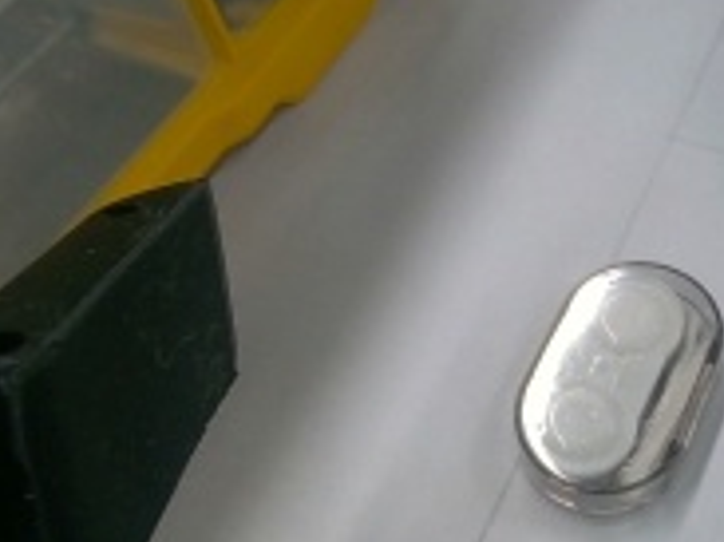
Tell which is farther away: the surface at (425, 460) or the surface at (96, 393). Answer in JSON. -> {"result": "surface at (425, 460)"}
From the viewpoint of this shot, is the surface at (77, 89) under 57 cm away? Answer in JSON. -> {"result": true}
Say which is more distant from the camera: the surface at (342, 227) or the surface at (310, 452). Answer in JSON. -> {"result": "surface at (342, 227)"}
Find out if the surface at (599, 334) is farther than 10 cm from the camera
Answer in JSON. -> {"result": true}
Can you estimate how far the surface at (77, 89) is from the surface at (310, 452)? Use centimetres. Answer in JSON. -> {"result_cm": 11.3}
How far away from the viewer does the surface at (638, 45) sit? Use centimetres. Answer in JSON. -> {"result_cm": 28.3}
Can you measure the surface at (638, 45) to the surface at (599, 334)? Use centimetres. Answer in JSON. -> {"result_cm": 12.6}
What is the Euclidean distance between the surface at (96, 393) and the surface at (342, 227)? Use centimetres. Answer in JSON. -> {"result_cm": 18.6}
